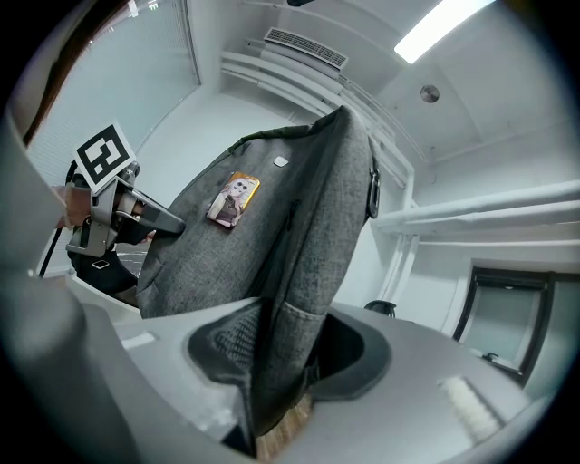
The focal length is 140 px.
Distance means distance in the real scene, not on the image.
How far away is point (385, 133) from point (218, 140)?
1914mm

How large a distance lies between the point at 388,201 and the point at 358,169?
7.525 ft

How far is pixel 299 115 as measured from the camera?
152.0cm

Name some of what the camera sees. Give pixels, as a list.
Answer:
- small orange tag (233, 197)

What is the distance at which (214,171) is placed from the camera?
0.192 meters

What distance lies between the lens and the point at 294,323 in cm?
7.0

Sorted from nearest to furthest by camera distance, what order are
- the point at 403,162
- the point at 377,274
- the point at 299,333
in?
the point at 299,333 → the point at 403,162 → the point at 377,274

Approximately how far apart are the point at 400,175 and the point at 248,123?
2070 millimetres

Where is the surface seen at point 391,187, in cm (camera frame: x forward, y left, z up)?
(185.8, -162.1, 68.8)

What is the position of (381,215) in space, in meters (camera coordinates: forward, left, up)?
(1.525, -1.151, 0.183)

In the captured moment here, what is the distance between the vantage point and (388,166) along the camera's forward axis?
149.2cm

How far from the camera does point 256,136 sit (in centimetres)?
21.7

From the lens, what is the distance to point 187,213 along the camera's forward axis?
0.161 meters

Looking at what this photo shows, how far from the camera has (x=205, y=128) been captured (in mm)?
1218

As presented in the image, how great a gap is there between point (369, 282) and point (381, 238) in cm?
63.6

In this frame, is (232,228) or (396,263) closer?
(232,228)

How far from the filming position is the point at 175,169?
112.8 cm

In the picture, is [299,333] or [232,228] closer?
[299,333]
